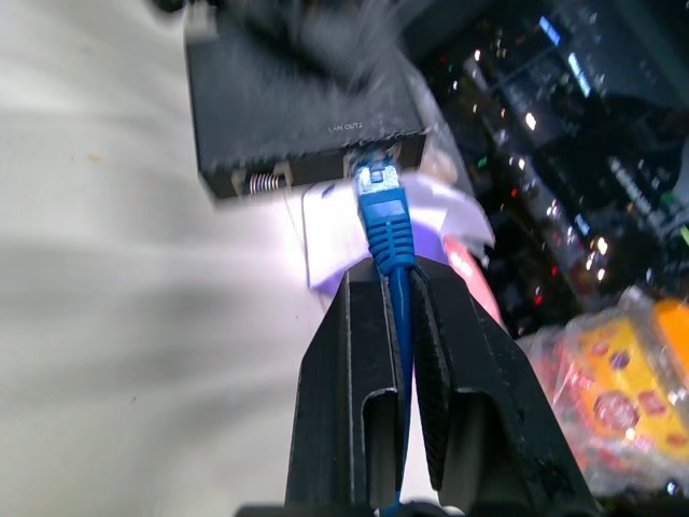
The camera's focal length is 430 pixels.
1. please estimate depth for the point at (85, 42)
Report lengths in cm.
The depth is 29.2 cm.
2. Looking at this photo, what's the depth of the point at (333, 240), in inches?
13.6 in from the camera.
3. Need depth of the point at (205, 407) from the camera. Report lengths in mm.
Estimated at 210 mm.
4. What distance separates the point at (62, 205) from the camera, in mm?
Roughly 212 mm.
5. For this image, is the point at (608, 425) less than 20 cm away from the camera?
no
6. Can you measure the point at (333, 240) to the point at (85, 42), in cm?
My estimate is 22.5 cm.
